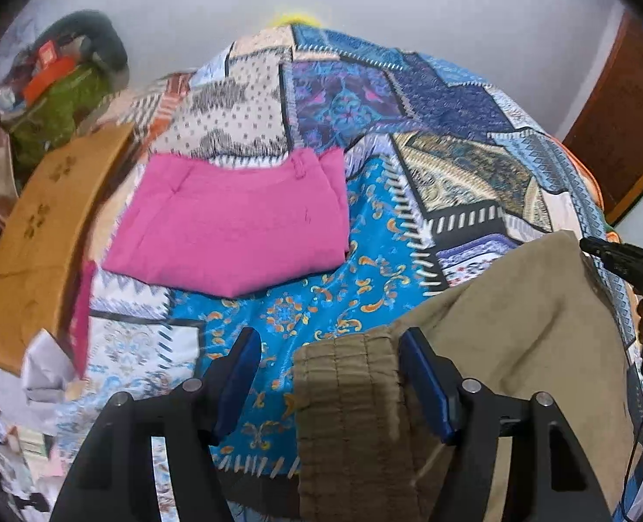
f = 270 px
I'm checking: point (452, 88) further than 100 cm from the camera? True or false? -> False.
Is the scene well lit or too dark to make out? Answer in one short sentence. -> The scene is well lit, and the fabrics are easy to make out.
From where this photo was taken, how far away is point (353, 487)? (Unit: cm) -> 7.9
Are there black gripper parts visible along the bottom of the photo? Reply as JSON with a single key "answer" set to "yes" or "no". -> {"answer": "yes"}
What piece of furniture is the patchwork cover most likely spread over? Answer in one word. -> Bed
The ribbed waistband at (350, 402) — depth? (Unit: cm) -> 10.2
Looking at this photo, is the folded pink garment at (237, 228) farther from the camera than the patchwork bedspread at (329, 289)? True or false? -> True.
